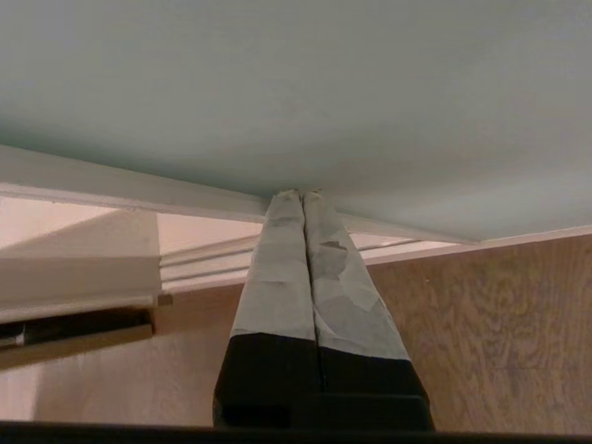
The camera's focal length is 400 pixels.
70 cm — is the point at column 67, row 353 closer than that to the camera? True or false?
false

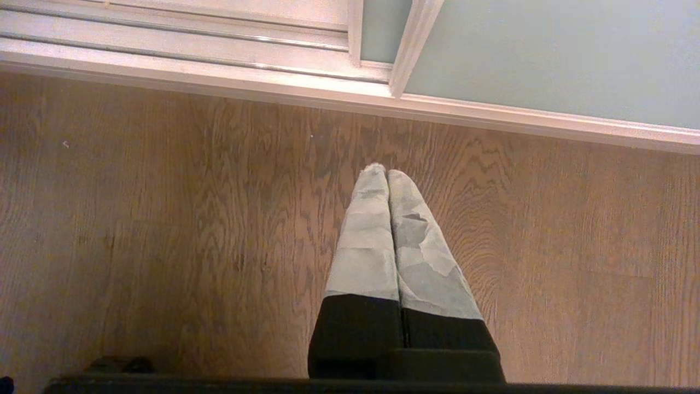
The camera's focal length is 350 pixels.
40 cm — is the point at column 237, row 276 closer than that to the camera? True or false?
false

